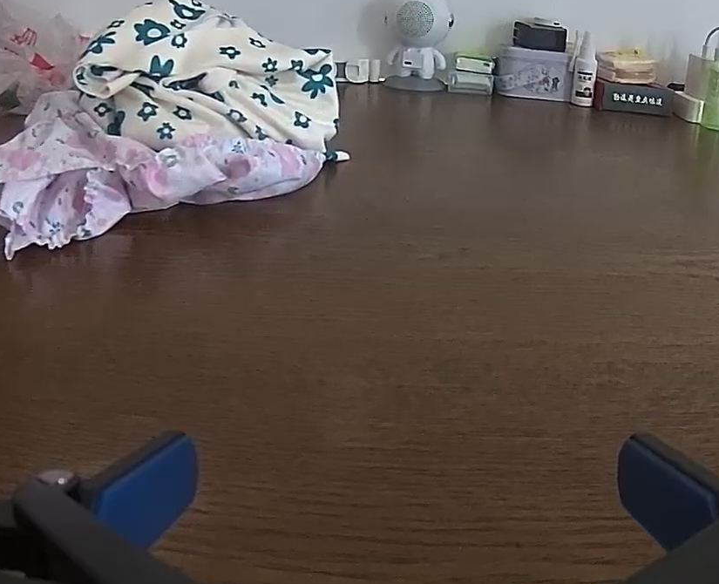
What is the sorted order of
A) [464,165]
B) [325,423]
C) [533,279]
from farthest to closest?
[464,165] → [533,279] → [325,423]

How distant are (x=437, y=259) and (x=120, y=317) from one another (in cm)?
16.6

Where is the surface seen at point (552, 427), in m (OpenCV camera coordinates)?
(0.069, 0.049, 0.221)

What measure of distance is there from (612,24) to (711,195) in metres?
0.454

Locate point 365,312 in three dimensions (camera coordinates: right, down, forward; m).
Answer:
(0.003, 0.009, 0.293)

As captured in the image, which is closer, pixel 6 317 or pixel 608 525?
pixel 608 525

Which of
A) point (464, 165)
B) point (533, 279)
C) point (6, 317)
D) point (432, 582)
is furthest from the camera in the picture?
point (464, 165)

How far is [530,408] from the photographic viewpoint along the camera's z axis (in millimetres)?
232

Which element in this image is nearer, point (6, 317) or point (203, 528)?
point (203, 528)

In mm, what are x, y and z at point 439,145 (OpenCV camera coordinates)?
(70, -130, 562)

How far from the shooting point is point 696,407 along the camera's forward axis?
9.00 inches

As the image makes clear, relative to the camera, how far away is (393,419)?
0.743ft

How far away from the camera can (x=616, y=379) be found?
246 mm

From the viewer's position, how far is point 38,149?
14.39 inches

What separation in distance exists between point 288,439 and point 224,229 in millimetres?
191

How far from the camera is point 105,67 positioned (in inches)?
15.31

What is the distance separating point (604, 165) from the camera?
0.532 m

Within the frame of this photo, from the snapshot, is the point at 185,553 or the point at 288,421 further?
the point at 288,421

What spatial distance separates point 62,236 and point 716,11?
2.944 feet

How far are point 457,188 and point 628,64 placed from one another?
0.489 m

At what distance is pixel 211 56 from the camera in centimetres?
42.6

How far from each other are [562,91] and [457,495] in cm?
71.2

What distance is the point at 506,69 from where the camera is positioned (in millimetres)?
785
